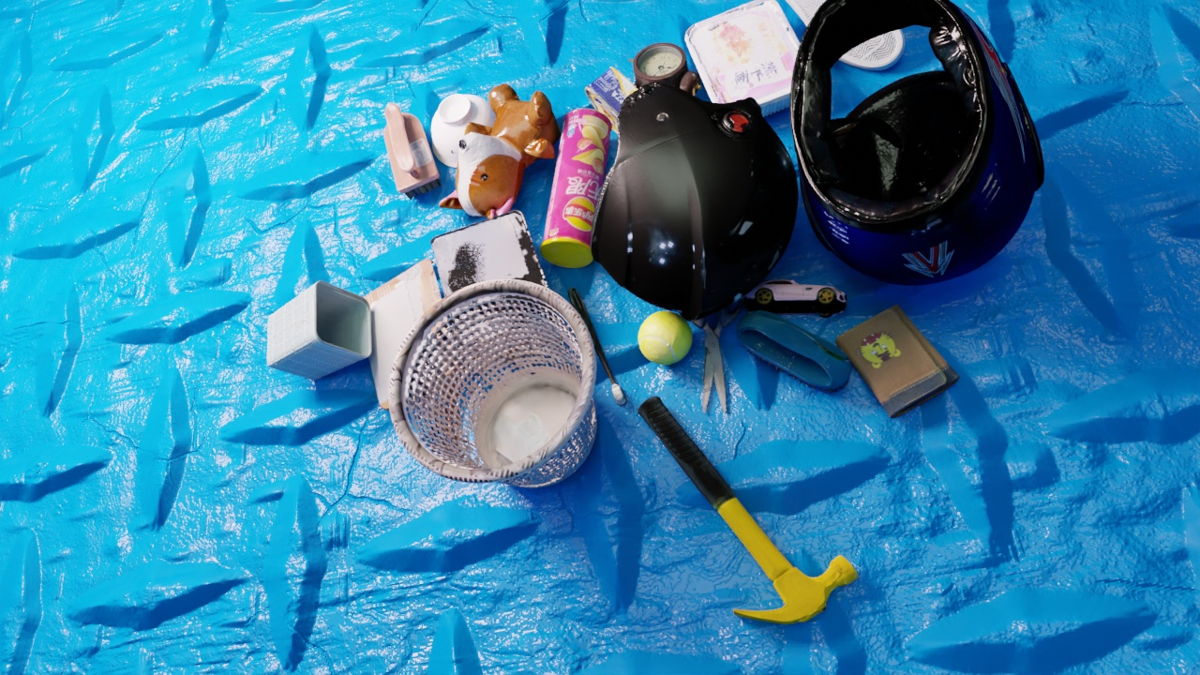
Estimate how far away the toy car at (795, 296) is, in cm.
102.5
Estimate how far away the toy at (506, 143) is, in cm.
117.8
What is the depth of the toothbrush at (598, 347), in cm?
108.3
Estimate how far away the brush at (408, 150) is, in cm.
124.9
